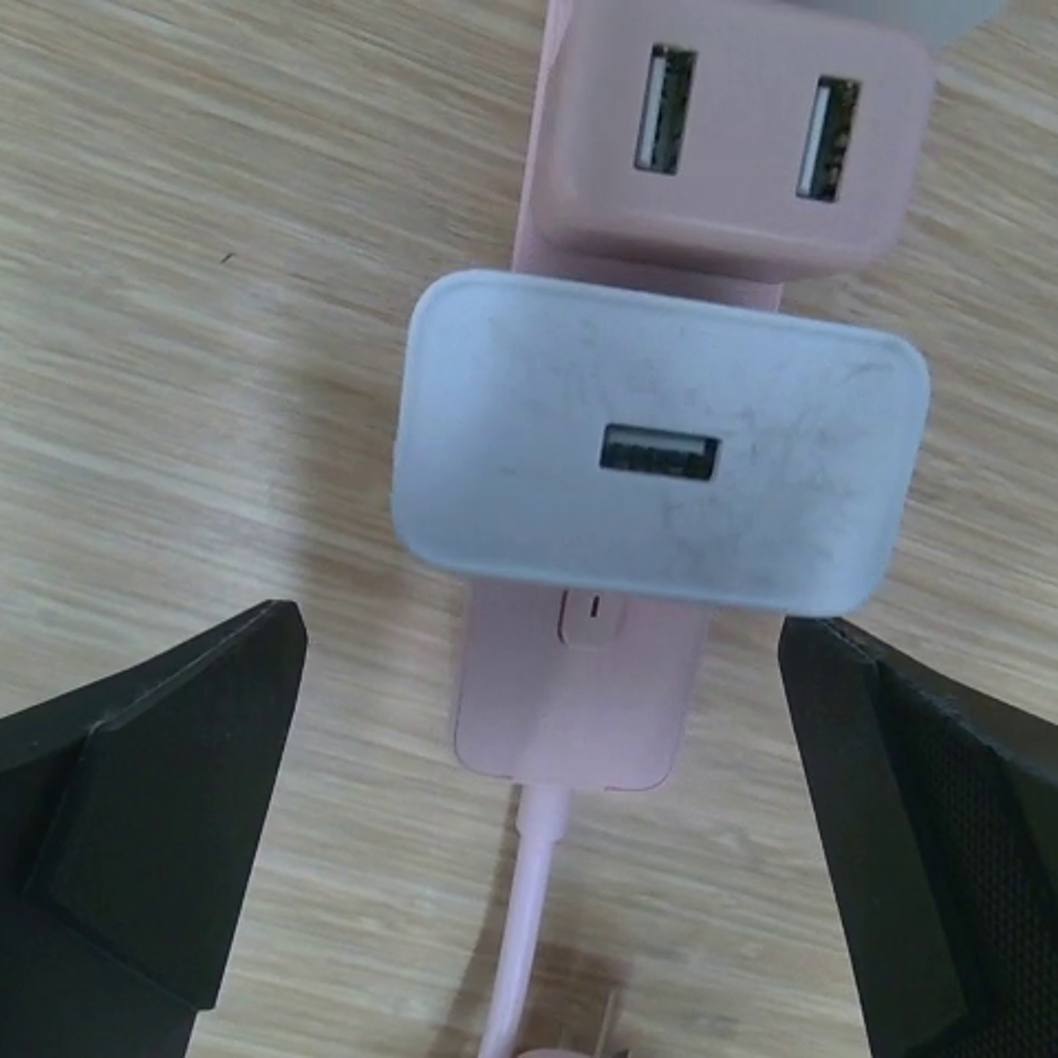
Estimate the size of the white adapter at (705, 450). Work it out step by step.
True size ≈ 5.3 cm
Edge pixels: (401, 414), (911, 475)
Apparent size = √((911 − 401)² + (475 − 414)²) = 514 px
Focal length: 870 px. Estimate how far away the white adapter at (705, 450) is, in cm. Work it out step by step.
Depth = focal length × true size / apparent size = 870 × 5.3 / 514 = 9.0 cm
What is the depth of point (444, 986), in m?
0.20
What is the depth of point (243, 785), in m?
0.13
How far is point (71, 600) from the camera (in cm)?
17.4
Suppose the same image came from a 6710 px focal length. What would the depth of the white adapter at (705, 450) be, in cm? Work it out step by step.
Depth = focal length × true size / apparent size = 6710 × 5.3 / 514 = 69.2 cm
